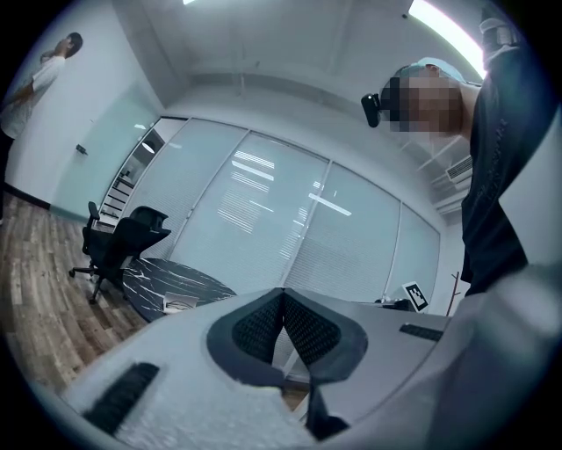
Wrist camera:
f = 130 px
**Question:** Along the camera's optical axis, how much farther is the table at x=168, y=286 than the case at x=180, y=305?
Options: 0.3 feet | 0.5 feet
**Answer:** 0.3 feet

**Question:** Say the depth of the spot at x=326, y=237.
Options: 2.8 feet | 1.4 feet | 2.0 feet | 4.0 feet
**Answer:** 4.0 feet

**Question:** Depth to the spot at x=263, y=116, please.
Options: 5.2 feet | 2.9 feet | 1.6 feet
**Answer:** 5.2 feet

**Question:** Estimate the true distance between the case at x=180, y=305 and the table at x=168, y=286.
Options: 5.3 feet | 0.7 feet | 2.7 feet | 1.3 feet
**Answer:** 0.7 feet

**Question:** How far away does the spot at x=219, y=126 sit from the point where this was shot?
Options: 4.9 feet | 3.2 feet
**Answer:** 4.9 feet

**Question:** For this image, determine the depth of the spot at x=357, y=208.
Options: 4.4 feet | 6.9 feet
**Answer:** 4.4 feet

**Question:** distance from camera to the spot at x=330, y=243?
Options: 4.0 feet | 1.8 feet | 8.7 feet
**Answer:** 4.0 feet

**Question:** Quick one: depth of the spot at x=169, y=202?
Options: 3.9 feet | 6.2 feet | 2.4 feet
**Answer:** 3.9 feet

